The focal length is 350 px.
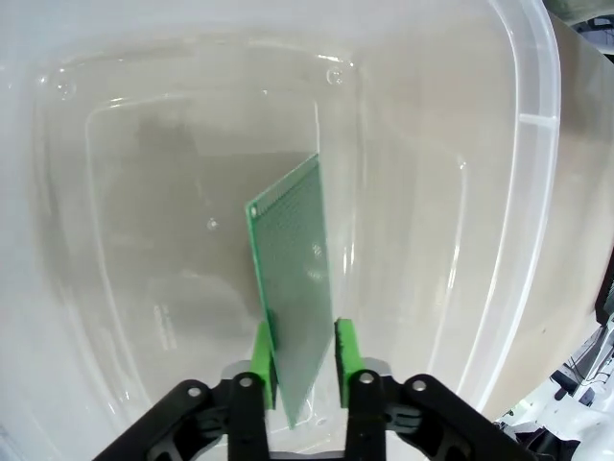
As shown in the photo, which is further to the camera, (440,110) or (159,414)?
(440,110)

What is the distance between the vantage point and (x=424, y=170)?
0.210m

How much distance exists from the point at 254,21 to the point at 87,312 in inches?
6.49

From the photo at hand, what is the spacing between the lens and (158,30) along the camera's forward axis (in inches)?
4.80

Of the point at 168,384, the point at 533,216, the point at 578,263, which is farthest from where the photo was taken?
the point at 578,263

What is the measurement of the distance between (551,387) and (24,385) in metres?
1.038

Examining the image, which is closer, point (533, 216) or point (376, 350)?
point (376, 350)

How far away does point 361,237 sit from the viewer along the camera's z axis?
8.11 inches

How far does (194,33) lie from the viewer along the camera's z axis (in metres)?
0.129

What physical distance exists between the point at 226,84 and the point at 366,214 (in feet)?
0.353

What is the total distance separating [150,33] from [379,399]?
0.164 meters

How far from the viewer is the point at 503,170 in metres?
0.248

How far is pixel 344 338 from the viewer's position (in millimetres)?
128

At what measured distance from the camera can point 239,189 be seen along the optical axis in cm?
16.5

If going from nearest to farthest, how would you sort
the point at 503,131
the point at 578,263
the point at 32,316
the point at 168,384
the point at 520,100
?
the point at 520,100 → the point at 32,316 → the point at 168,384 → the point at 503,131 → the point at 578,263

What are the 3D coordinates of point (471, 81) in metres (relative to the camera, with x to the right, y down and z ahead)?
(0.113, -0.106, 0.204)

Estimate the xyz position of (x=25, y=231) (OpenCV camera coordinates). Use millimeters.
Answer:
(-132, -2, 125)

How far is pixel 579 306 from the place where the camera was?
0.487 meters

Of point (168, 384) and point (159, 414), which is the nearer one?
point (159, 414)

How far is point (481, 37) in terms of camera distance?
19.5 centimetres

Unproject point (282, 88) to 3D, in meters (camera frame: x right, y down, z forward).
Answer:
(-0.012, -0.070, 0.157)

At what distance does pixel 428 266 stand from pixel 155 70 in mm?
213

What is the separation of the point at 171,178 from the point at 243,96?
5.0 centimetres
